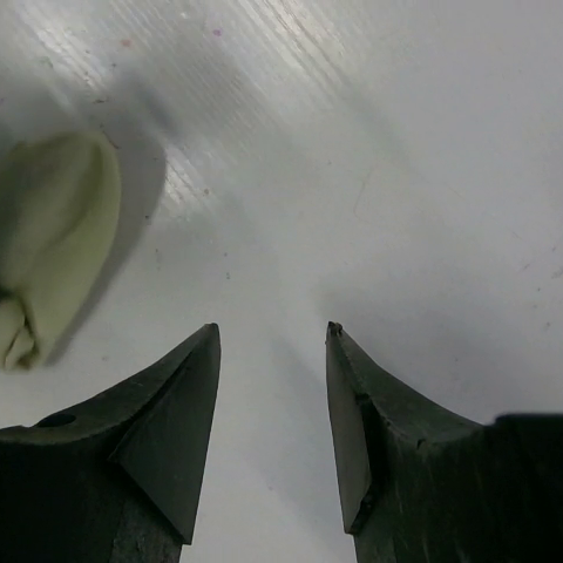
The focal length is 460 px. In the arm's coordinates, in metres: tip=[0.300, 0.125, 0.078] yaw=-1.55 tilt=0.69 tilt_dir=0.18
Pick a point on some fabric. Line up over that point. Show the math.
Fabric: pixel (34, 231)
Where the gripper would land: (296, 292)
Error right in the image ≈ -0.118 m
Error up in the image ≈ 0.028 m
Image right, in the arm's axes = (cos(yaw), sin(yaw)) = (cos(-1.55), sin(-1.55)) = (0.021, -1.000)
Image up, in the arm's axes = (-sin(yaw), cos(yaw)) = (1.000, 0.021)
Move = error right × image right + error up × image up = -0.118 × (0.021, -1.000) + 0.028 × (1.000, 0.021) = (0.026, 0.119) m
New position = tip + move = (0.300, 0.125) + (0.026, 0.119) = (0.326, 0.244) m
Length of the move = √(0.026² + 0.119²) = 0.122 m
Already lined up (within 0.02 m)? 0.122 ≥ 0.02, so no
